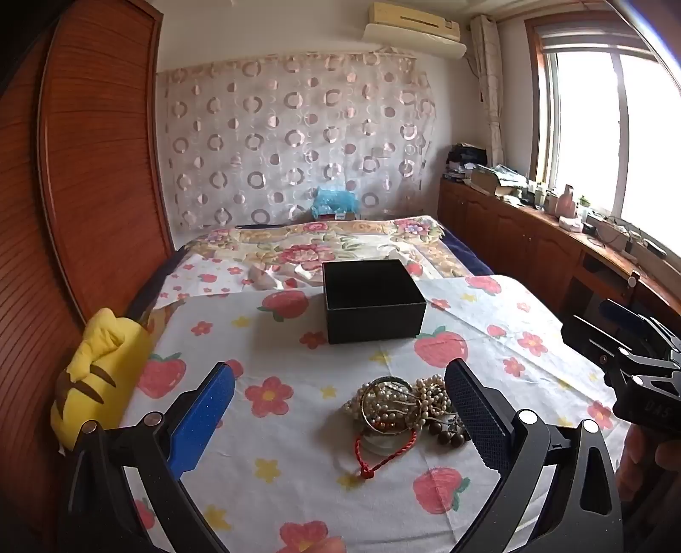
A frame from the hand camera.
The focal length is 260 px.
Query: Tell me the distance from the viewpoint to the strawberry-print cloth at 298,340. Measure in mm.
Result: 347 millimetres
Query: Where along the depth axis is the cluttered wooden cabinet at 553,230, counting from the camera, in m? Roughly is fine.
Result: 1.06 metres
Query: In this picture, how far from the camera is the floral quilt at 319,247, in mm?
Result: 1297 millimetres
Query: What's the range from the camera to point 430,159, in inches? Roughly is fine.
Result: 80 inches
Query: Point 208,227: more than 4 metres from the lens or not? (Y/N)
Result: N
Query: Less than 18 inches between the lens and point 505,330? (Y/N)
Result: Y
